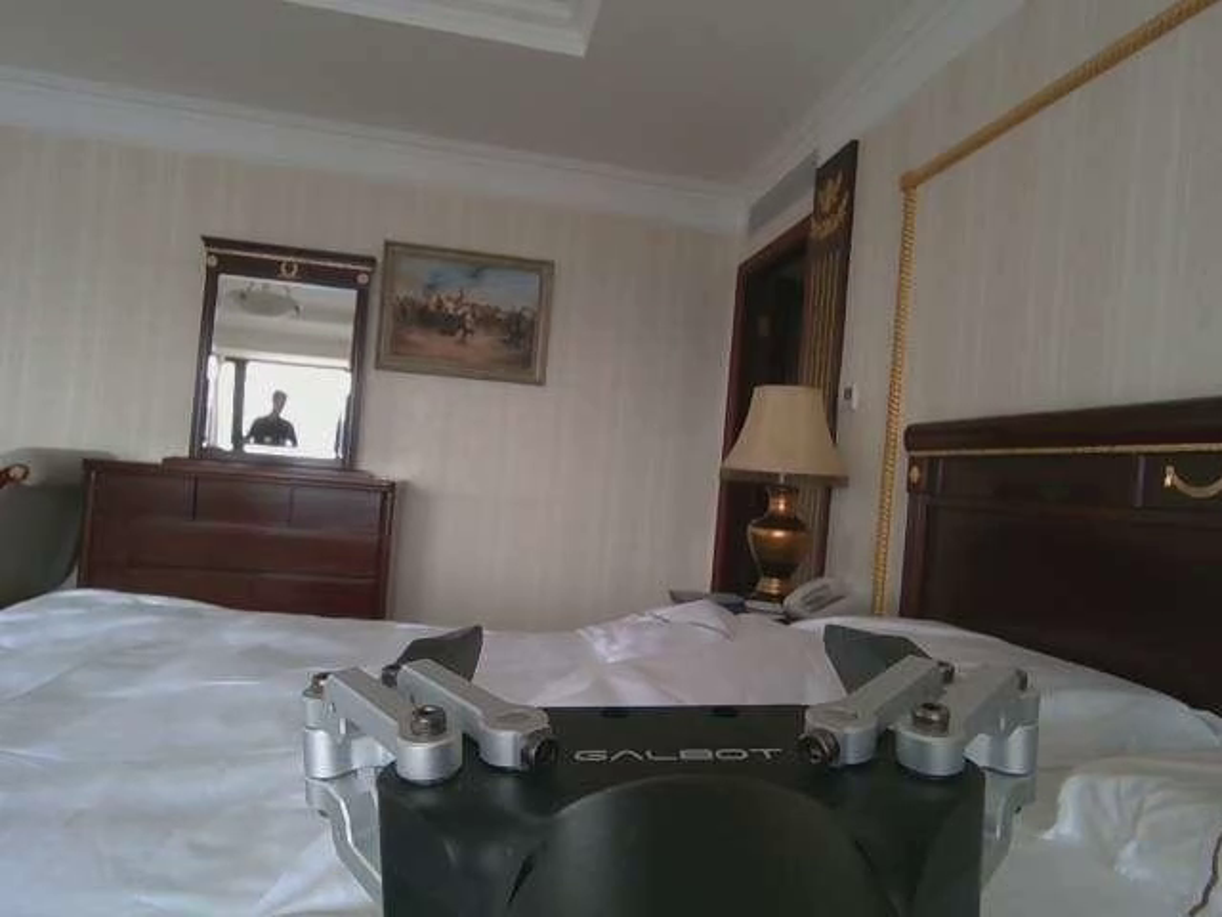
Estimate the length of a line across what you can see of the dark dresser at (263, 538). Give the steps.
True span ≈ 114.1 cm
Edges: (84, 524), (390, 548)
Span in pixels = √((390 - 84)² + (548 - 524)²) = 307 px
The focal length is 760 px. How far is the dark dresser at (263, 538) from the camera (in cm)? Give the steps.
Depth = focal length × true span / span in pixels = 760 × 114.1 / 307 = 282.5 cm
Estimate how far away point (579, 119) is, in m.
3.249
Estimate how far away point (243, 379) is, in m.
3.374
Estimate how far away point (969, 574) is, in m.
1.866
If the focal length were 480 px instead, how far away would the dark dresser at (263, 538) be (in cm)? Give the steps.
Depth = focal length × true span / span in pixels = 480 × 114.1 / 307 = 178.4 cm
